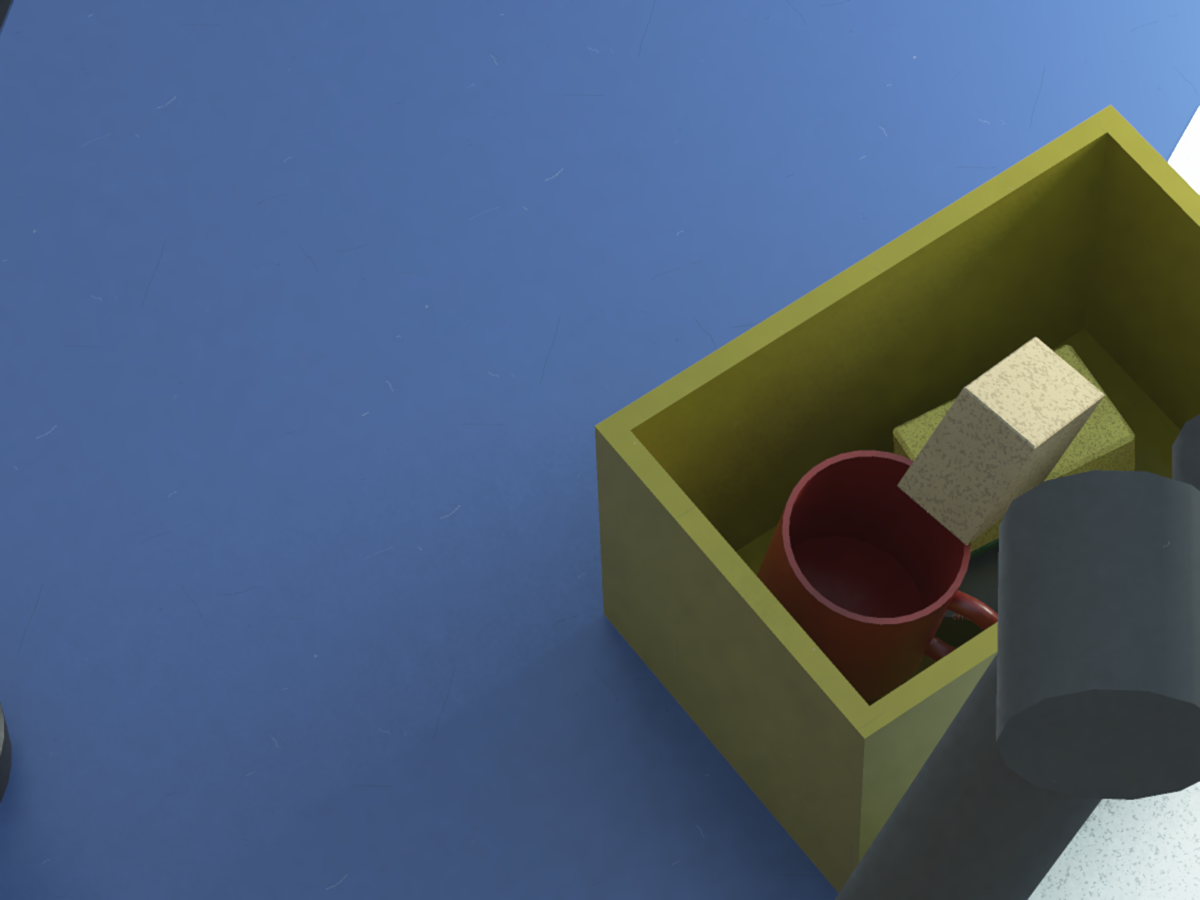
- depth from camera for the spot at <1130, 623>
Use feet. Round it. Don't use digits.
- Five feet.
- What's the z-distance of the box @ <1000, 439> from the camera? Use feet. Round it. Don't use digits.
- Seven feet.
- Is the mug @ <868, 570> nearer than 20 feet to the camera or not? Return a boolean.
- True
- Quick one: depth of the spot at <979, 525>? Use feet. Round it. Don't use digits.
- Seven feet.
- Let me know the depth of the spot at <961, 534>. Use feet. Round it. Don't use digits.
- Seven feet.
- Which is at a greater distance from the camera, the spot at <1087, 833> or the spot at <1063, 822>?
- The spot at <1087, 833>.
- Find the distance between the spot at <899, 524> and the camera. Use feet. Round it. Don't use digits.
- Seven feet.
- Along the viewing direction, how far away is the spot at <506, 99>? Use feet. Round it. Don't use digits.
- Eight feet.
